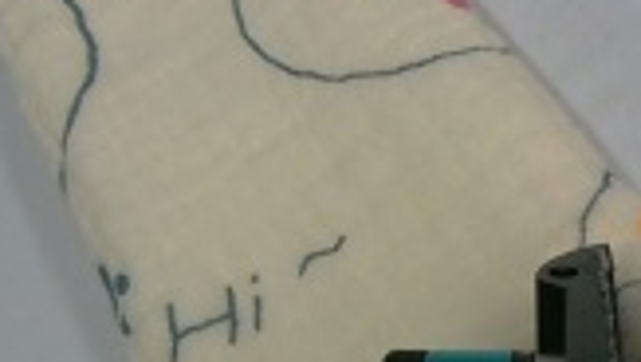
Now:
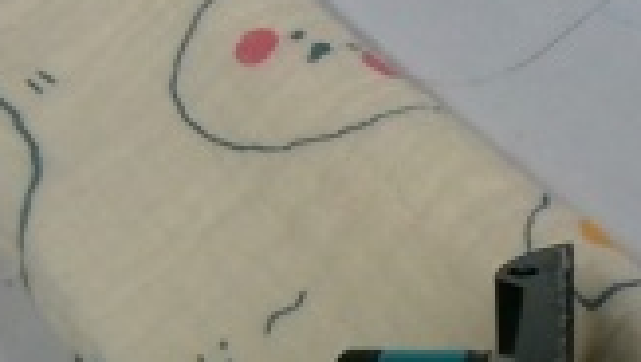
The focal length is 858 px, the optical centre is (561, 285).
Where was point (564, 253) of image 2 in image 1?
on the gripper
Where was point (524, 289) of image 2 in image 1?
on the gripper
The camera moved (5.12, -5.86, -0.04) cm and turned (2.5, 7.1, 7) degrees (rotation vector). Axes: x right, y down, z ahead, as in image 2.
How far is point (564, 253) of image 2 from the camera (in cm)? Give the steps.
In image 1: it moves with the camera, so can't triangulate
Depth ~ 9.6 cm
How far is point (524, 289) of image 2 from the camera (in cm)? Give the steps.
In image 1: it moves with the camera, so can't triangulate
Depth ~ 8.8 cm
